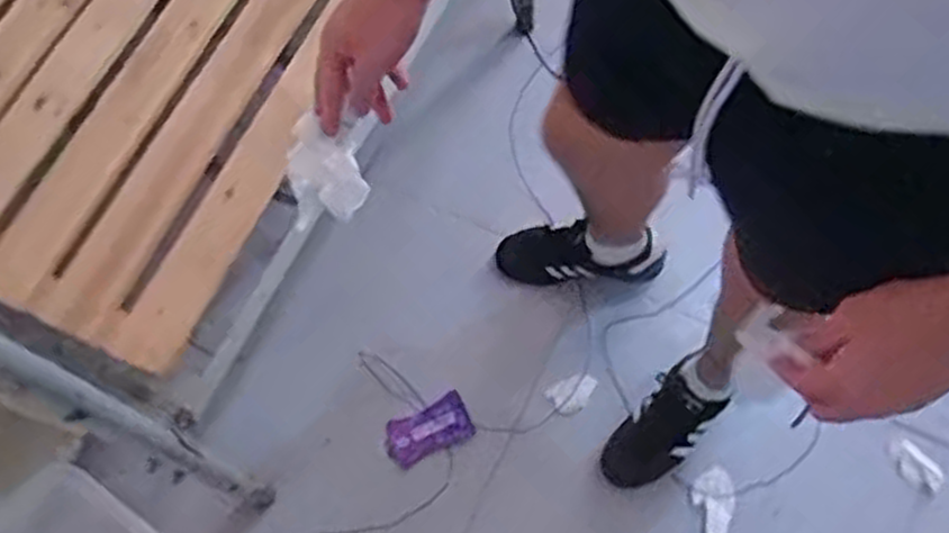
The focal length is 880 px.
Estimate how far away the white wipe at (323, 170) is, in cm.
74.4
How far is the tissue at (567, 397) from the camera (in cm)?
138.7
